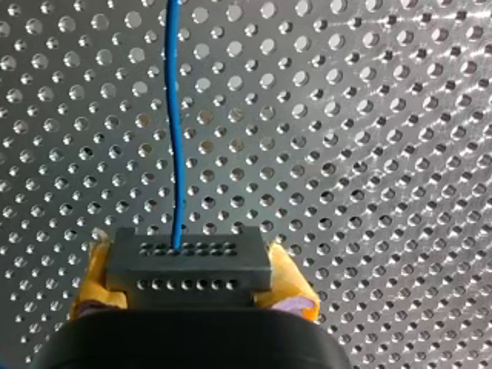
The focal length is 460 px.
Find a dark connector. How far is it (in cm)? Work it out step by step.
Pixel: (191, 257)
Endpoints: (106, 269), (269, 267)
Apparent size = sqrt((269 - 106)**2 + (269 - 267)**2) = 163 px
Real size ~ 4.2 cm
Depth = focal length * real size / apparent size = 460 * 4.2 / 163 = 11.9 cm
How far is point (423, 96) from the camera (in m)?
0.29
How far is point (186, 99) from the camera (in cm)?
29.6
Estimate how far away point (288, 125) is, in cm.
29.9
